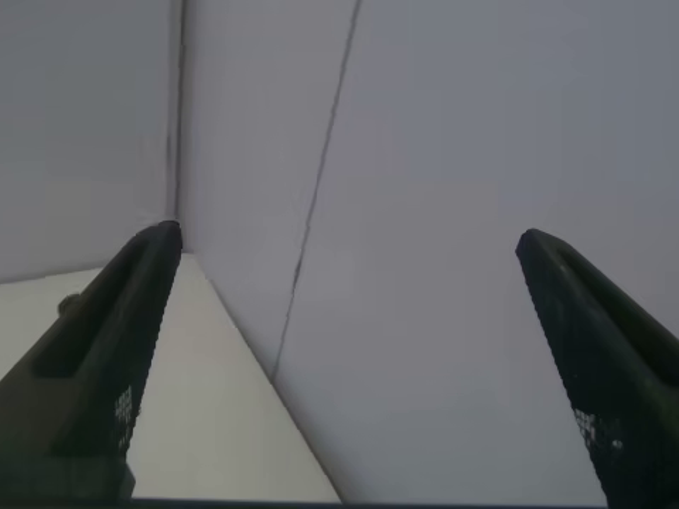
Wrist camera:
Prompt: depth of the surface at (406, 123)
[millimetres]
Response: 382 millimetres

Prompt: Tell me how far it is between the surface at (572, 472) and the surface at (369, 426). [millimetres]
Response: 224 millimetres

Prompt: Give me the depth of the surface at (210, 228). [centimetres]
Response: 72.6 centimetres

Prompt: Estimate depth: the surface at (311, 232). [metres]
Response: 0.515 metres

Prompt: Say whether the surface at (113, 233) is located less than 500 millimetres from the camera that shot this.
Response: No

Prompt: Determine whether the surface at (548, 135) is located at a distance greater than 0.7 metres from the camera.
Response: No

